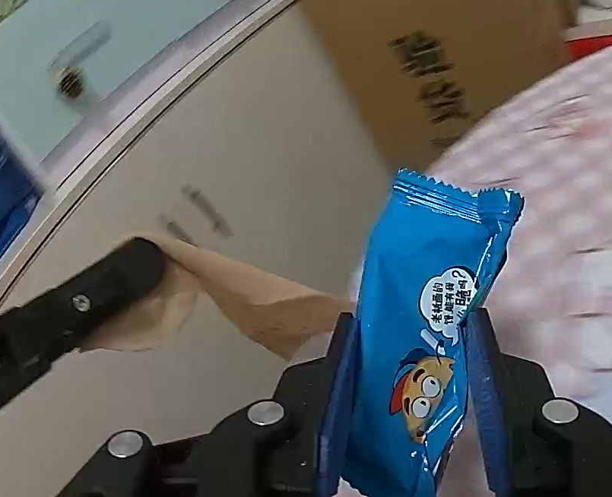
depth reading for the blue snack wrapper @ 422,337 (m) ... 0.111
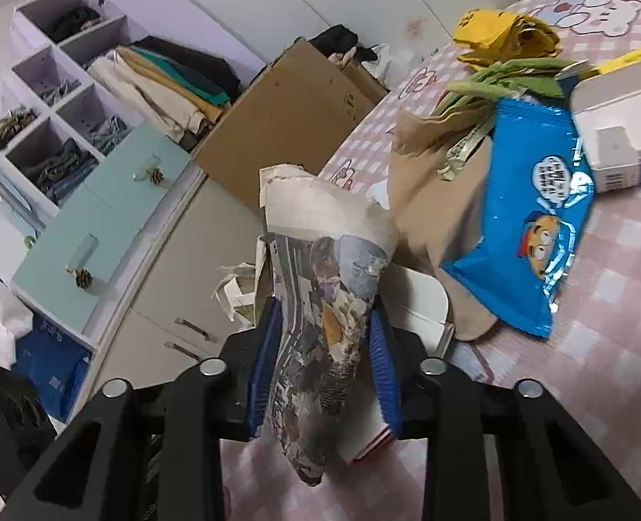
depth reading for the surface at 561,326 (m) ... 0.094
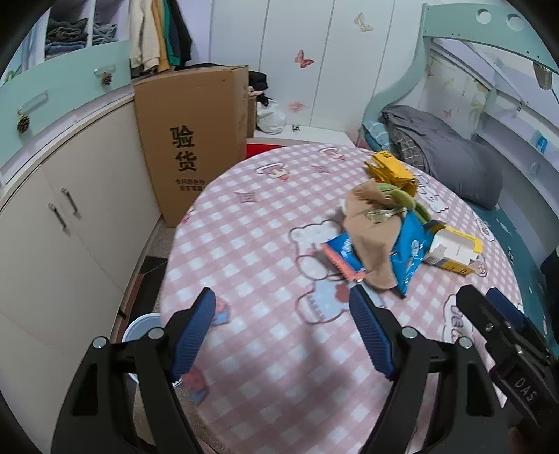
depth reading for the surface at 228,351 (m) ... 0.140
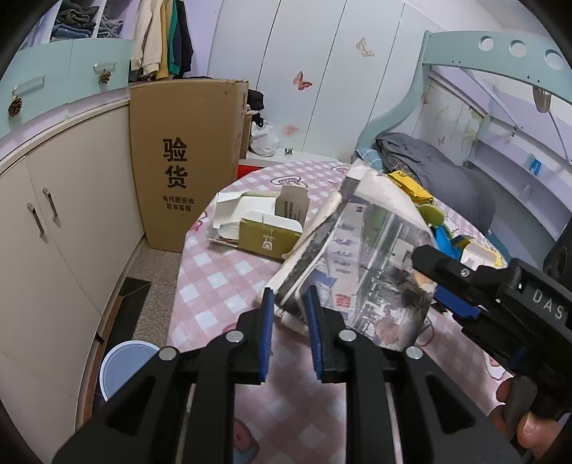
depth reading for the surface at 374,179 (m) ... 0.162
